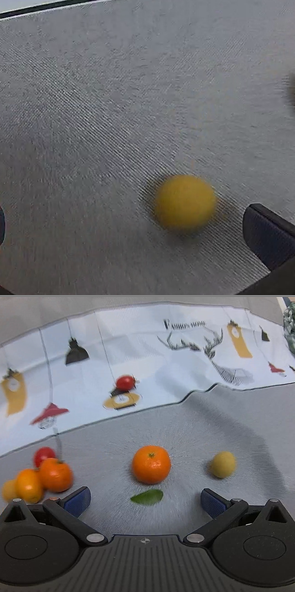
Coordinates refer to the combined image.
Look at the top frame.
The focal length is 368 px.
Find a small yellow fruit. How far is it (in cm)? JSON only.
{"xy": [184, 201], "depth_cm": 15.3}
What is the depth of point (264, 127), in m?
0.17
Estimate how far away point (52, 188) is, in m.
0.17
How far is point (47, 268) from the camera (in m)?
0.16
